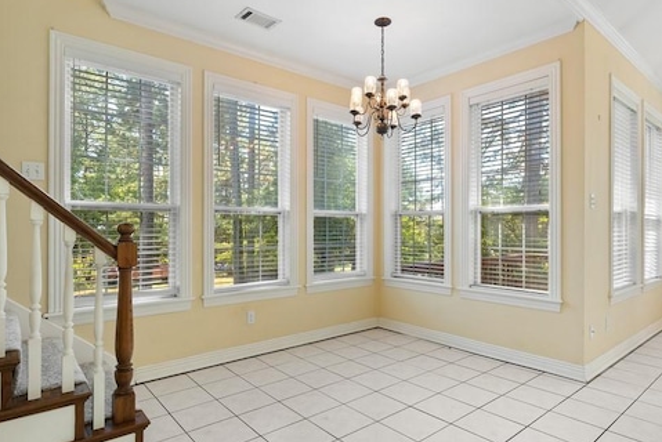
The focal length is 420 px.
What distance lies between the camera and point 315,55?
414 centimetres

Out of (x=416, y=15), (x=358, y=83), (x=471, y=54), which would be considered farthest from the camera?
(x=358, y=83)

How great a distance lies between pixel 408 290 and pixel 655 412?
7.95 ft

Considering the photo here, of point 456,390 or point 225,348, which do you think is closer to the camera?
point 456,390

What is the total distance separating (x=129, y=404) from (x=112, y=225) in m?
1.54

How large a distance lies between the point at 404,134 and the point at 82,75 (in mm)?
3180

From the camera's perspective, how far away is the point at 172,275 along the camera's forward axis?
3.53 m

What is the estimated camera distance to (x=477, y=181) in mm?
4106

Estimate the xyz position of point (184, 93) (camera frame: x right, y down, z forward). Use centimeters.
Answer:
(-123, -107, 357)

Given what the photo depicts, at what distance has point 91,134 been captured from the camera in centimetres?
315

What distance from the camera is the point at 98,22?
10.5 feet

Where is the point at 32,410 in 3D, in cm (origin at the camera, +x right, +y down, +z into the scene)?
(-135, 86, 190)

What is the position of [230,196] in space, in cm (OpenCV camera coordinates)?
(-92, -22, 387)

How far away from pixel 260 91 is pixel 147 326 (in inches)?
91.7

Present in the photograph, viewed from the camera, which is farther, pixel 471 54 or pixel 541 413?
pixel 471 54

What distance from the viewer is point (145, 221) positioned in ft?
11.2

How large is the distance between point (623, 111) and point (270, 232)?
373cm

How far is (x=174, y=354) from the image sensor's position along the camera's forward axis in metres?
3.47

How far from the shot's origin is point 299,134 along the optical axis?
4.35 metres

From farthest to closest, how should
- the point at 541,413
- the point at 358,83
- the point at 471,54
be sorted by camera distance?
the point at 358,83, the point at 471,54, the point at 541,413

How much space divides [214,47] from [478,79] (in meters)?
2.50

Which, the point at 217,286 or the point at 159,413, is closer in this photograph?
the point at 159,413

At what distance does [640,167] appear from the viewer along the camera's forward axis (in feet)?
14.5
